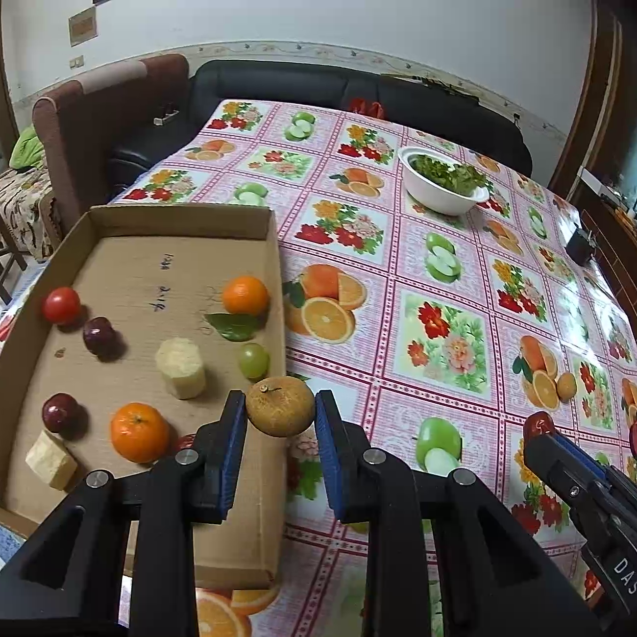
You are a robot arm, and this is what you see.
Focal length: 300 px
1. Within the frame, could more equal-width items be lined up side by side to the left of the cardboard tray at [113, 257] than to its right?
No.
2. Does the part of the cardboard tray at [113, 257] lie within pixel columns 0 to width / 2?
Yes.
